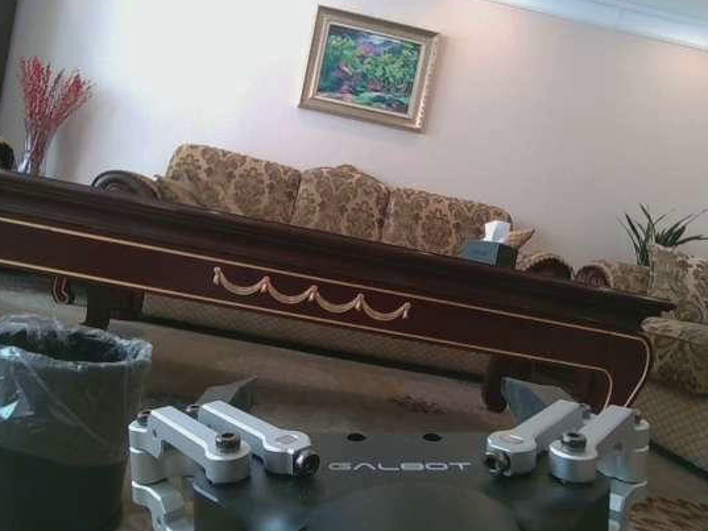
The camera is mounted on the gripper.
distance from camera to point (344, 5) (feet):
10.8
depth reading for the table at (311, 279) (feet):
3.9
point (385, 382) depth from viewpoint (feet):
6.8
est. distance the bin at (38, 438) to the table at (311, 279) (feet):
2.1
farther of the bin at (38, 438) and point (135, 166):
point (135, 166)
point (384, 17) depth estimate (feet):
10.8
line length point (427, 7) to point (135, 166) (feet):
7.0
